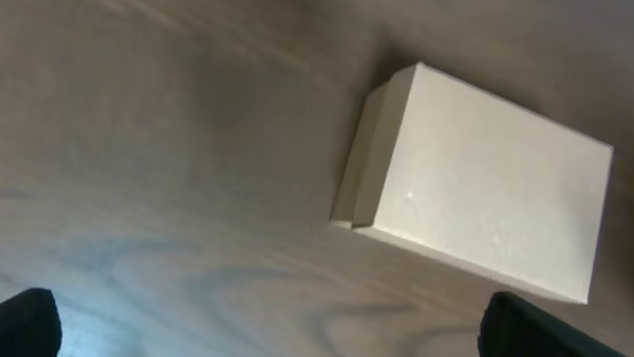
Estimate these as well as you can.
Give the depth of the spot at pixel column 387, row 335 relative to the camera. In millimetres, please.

The z-distance from the camera to the spot at pixel column 387, row 335 is 451 millimetres.

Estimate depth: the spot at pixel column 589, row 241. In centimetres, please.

The camera sees the spot at pixel column 589, row 241 at a depth of 40.1 centimetres.

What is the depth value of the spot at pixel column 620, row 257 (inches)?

The spot at pixel column 620, row 257 has a depth from the camera of 21.6 inches.

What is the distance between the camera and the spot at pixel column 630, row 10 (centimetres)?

The distance between the lens and the spot at pixel column 630, row 10 is 59.1 centimetres.

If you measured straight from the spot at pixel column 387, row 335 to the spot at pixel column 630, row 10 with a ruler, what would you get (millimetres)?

Between the spot at pixel column 387, row 335 and the spot at pixel column 630, row 10, the distance is 494 millimetres.

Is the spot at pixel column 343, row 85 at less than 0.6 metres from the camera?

Yes

